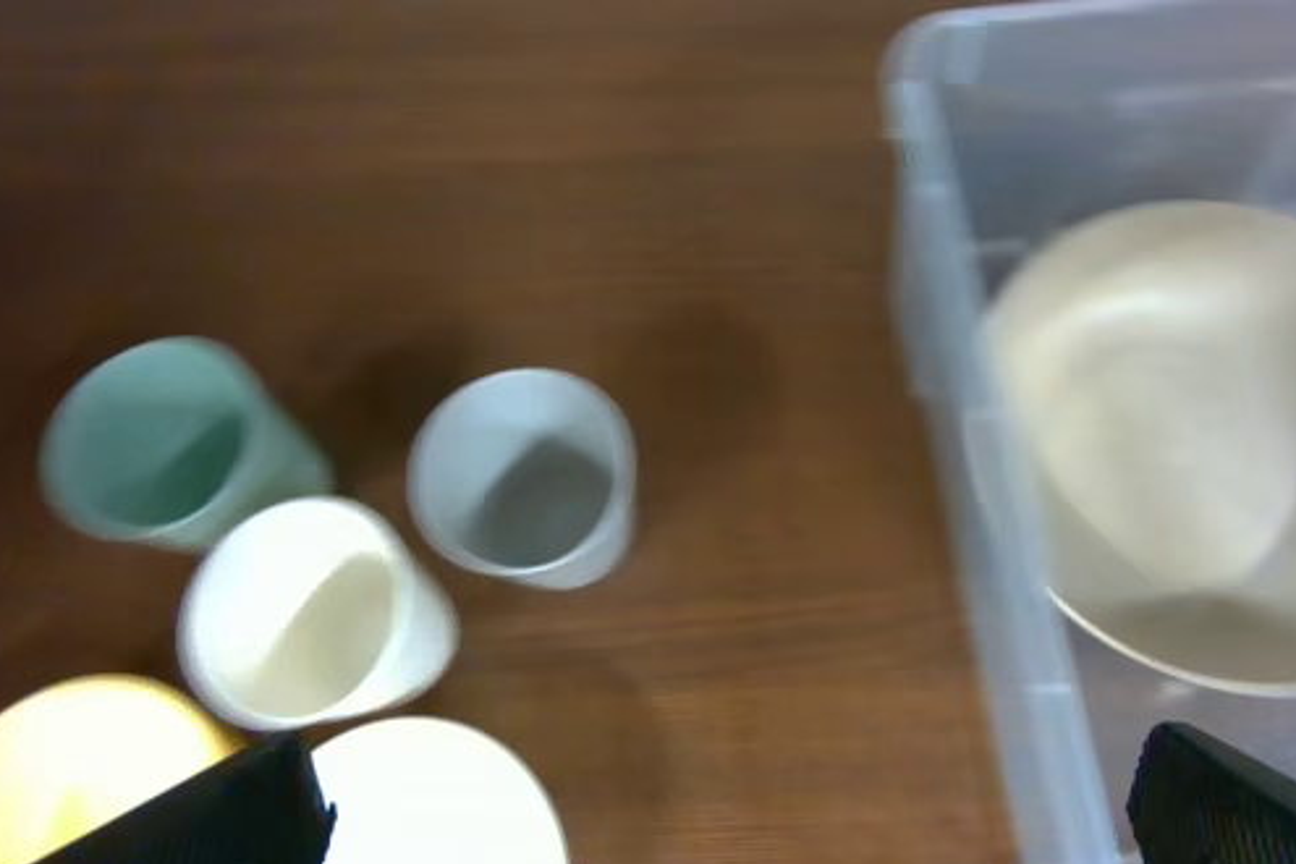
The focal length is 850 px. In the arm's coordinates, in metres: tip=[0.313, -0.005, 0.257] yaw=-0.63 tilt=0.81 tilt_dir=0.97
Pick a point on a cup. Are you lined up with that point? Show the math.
Cup: at (174, 446)
Spot straight below the gripper: (749, 786)
Gap right in the image ≈ -0.248 m
Gap up in the image ≈ 0.133 m
Image right, in the arm's axes = (cos(yaw), sin(yaw)) = (cos(-0.63), sin(-0.63)) = (0.808, -0.589)
Image up, in the arm's axes = (-sin(yaw), cos(yaw)) = (0.589, 0.808)
Move = gap right * image right + gap up * image up = -0.248 * (0.808, -0.589) + 0.133 * (0.589, 0.808) = (-0.122, 0.254) m
Target = tip + move = (0.313, -0.005) + (-0.122, 0.254) = (0.191, 0.249) m
Distance to move = sqrt((-0.122)^2 + 0.254^2) = 0.282 m
Lined up (within 0.02 m)? 0.282 >= 0.02, so no
